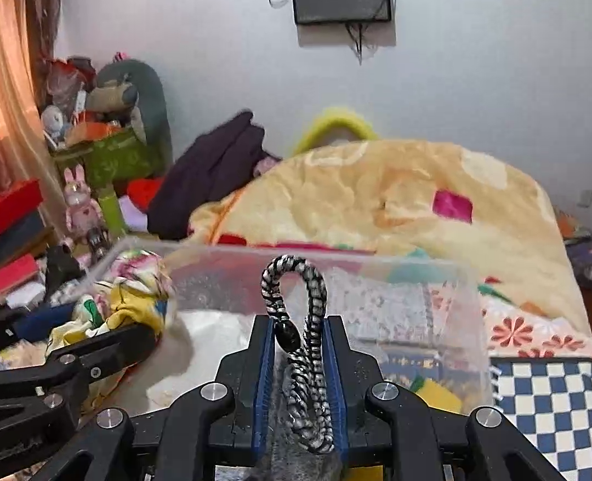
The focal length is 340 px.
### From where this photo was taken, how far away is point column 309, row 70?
Roughly 1352 millimetres.

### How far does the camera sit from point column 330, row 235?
The camera is 625 millimetres from point column 330, row 235.

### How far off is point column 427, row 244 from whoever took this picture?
About 495 millimetres from the camera.

